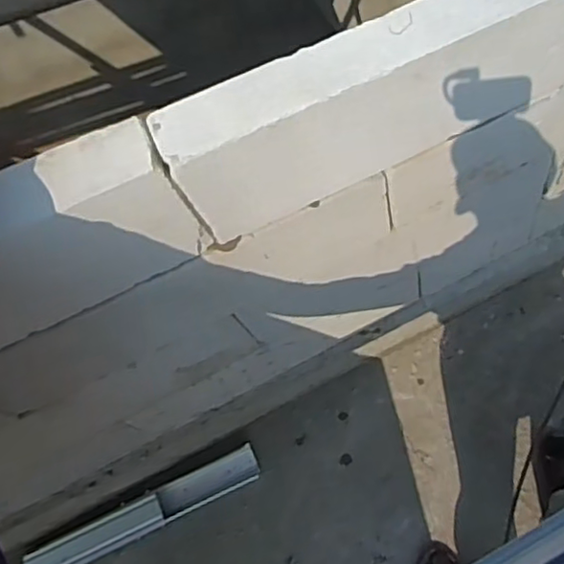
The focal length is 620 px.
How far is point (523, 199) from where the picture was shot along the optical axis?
3.537 ft

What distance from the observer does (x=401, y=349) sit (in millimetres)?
1522

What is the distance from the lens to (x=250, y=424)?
1.49m

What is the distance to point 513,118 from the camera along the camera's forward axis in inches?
31.53

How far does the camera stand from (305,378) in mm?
1395

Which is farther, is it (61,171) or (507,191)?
(507,191)

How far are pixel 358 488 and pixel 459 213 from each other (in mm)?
725

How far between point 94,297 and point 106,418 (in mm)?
374

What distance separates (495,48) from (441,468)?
103.5cm

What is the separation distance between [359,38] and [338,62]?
0.04 meters

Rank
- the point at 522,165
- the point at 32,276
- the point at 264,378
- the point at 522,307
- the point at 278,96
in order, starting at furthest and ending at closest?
1. the point at 522,307
2. the point at 264,378
3. the point at 522,165
4. the point at 32,276
5. the point at 278,96

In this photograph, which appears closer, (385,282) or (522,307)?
(385,282)

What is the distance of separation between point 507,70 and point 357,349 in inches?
31.12

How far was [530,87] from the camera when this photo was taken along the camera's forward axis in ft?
2.46

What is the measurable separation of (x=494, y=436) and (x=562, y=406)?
169 millimetres

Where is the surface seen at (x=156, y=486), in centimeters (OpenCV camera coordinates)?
(-25.6, 43.6, 149.0)

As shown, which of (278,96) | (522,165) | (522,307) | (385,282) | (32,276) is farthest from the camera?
(522,307)

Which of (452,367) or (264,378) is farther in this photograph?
(452,367)

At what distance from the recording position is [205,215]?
2.434 feet

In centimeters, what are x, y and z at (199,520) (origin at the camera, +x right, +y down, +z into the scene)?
(-16.2, 50.6, 146.9)

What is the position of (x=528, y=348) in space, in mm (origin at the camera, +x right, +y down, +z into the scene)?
(569, 155, 1380)

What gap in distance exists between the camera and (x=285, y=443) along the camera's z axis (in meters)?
1.49

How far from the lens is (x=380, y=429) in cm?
146.8
